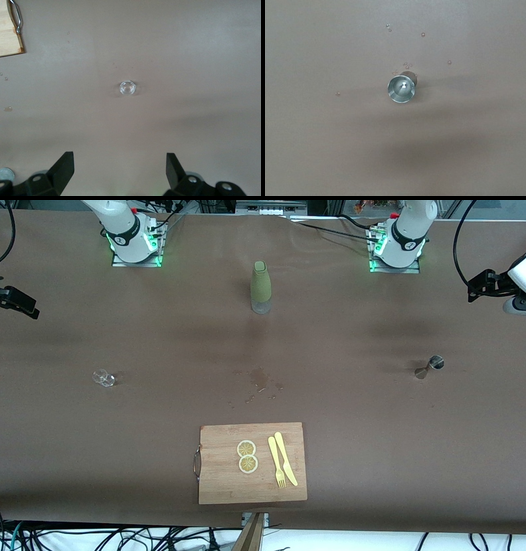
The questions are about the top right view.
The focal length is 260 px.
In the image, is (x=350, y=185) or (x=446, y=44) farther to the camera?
(x=350, y=185)

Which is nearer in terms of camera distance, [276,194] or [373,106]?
[373,106]

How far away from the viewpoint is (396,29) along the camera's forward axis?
54.2 cm

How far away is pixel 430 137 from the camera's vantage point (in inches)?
22.77

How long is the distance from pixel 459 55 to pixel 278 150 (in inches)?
18.94

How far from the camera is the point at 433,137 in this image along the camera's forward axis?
1.892ft

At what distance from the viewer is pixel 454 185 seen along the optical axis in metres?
0.593

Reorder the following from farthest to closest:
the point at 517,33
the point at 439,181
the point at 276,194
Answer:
the point at 276,194, the point at 439,181, the point at 517,33

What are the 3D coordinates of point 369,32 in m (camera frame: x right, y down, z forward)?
(-0.053, -0.135, 0.551)

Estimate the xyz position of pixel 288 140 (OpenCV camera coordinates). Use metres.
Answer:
(-0.255, 0.102, 0.628)

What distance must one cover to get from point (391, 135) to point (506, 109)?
0.262m

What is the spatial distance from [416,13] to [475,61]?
15.7 cm

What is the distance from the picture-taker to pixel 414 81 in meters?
0.549

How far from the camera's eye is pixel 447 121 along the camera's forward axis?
1.854 ft

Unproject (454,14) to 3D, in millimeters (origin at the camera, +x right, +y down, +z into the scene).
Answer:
(120, -168, 519)

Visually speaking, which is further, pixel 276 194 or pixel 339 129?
pixel 276 194

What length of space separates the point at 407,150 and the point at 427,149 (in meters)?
0.048

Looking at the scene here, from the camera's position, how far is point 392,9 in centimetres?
53.5

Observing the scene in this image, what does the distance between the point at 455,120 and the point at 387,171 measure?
0.205 metres

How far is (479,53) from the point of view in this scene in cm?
52.7

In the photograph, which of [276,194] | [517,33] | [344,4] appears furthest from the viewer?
[276,194]

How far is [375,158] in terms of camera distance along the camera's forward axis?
607mm

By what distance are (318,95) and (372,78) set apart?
0.426 feet
